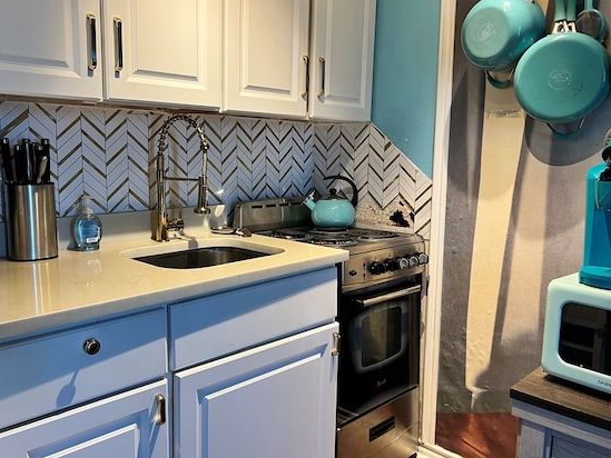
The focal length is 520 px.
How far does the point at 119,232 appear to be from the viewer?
1.88m

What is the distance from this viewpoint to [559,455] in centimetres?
115

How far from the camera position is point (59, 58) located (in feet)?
4.49

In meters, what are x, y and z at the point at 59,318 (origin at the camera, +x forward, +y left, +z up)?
(1.10, 0.52, -0.19)

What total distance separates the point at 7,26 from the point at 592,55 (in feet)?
5.40

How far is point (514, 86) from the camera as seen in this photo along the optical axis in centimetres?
178

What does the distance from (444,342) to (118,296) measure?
1.47 m

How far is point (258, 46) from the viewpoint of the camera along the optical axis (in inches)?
71.9

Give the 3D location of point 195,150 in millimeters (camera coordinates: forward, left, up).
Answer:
(2106, 444, 316)

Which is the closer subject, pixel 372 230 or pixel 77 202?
pixel 77 202

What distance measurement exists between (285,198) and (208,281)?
1.08 metres

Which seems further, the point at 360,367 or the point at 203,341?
the point at 360,367

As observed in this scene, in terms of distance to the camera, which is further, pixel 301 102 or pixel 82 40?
pixel 301 102

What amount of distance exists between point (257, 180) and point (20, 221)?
1054 millimetres

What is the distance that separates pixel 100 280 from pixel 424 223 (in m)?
1.37

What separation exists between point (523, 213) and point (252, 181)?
113 centimetres

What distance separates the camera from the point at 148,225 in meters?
1.96

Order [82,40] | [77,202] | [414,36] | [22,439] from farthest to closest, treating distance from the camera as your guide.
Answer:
1. [414,36]
2. [77,202]
3. [82,40]
4. [22,439]

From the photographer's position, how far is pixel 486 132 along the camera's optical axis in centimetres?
201

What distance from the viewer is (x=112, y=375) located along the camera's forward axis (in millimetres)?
1234

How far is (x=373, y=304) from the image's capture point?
76.5 inches

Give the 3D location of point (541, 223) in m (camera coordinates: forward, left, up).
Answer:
(1.90, -0.85, 0.02)

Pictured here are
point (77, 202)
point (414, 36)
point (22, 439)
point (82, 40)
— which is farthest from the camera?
point (414, 36)
